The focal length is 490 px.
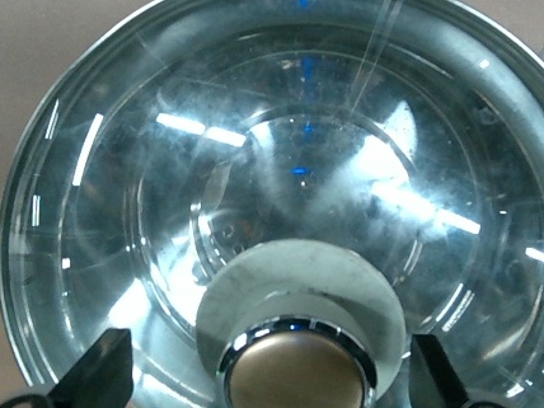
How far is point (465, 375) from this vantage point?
8.23 inches

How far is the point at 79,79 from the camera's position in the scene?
17.7 cm

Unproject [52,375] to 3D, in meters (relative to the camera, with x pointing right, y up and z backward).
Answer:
(-0.089, -0.069, -0.209)

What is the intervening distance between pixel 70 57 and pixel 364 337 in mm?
262

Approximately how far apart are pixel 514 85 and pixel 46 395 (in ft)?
0.55

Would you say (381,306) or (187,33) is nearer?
(381,306)

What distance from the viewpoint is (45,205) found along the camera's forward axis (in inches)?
7.75

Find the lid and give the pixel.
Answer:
[312, 209]

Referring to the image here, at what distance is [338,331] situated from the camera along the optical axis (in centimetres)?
13.0

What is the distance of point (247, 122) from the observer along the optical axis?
20.6cm

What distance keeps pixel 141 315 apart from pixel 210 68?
0.11m

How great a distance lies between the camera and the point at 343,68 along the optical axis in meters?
0.19

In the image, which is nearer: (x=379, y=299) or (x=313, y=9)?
(x=379, y=299)

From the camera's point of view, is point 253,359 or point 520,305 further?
point 520,305

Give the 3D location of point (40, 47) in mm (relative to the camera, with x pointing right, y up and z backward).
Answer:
(-144, 97, -309)

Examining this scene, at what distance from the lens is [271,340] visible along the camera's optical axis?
13.0 cm

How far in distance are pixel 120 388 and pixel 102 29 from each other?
23.0cm

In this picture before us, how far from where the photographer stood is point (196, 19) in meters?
0.17
